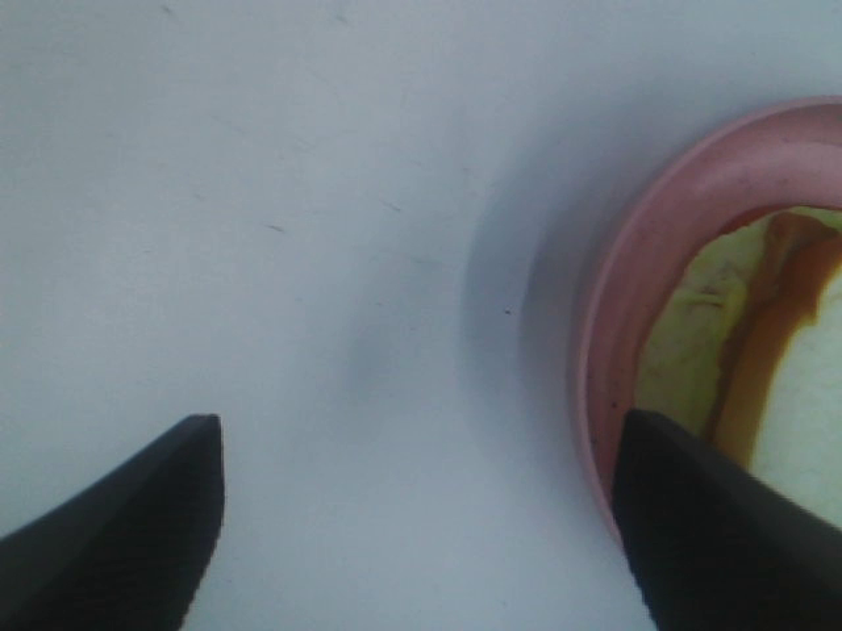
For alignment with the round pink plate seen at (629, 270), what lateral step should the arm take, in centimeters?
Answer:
right: 8.3 cm
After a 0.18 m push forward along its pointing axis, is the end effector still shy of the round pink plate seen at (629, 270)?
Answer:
nope
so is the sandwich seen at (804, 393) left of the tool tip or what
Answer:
nope
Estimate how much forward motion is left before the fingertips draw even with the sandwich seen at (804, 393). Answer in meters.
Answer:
approximately 0.093 m
